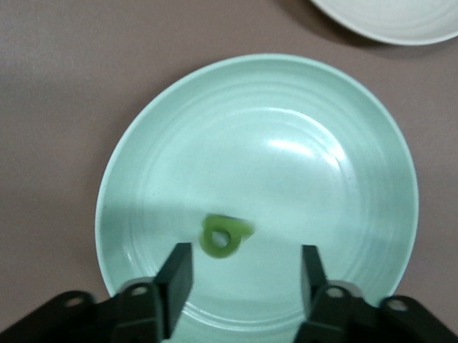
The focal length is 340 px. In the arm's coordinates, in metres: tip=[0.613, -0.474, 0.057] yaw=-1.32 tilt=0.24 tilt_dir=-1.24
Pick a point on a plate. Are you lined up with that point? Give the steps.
Plate: at (275, 143)
Where the gripper would land: (232, 238)
Error right in the image ≈ 0.029 m
Error up in the image ≈ 0.059 m
Image right, in the arm's axes = (cos(yaw), sin(yaw)) = (cos(-1.32), sin(-1.32)) = (0.248, -0.969)
Image up, in the arm's axes = (-sin(yaw), cos(yaw)) = (0.969, 0.248)
Move = error right × image right + error up × image up = 0.029 × (0.248, -0.969) + 0.059 × (0.969, 0.248) = (0.064, -0.013) m
New position = tip + move = (0.613, -0.474) + (0.064, -0.013) = (0.677, -0.487) m
Distance to move = √(0.064² + (-0.013)²) = 0.065 m
Lined up (within 0.02 m)? 0.065 ≥ 0.02, so no
